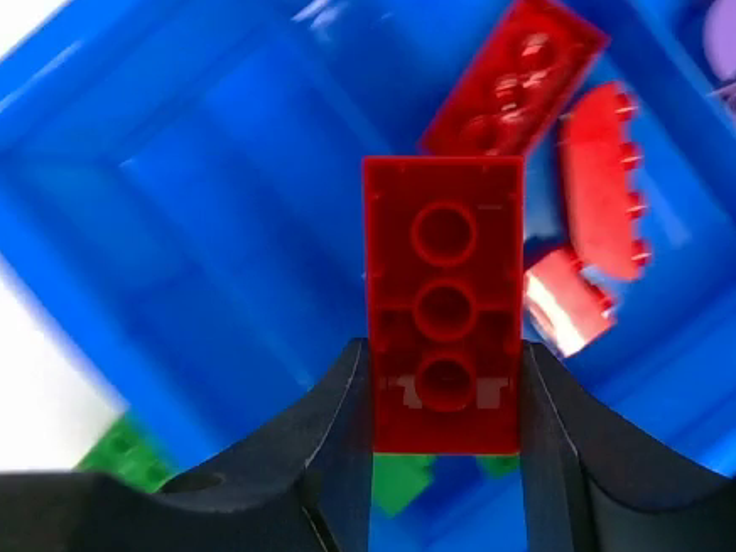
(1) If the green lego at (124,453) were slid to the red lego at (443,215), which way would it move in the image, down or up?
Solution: up
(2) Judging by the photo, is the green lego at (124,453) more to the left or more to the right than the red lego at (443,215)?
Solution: left
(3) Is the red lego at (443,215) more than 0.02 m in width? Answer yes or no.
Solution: yes
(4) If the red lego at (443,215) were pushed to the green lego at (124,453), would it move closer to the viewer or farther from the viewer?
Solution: farther
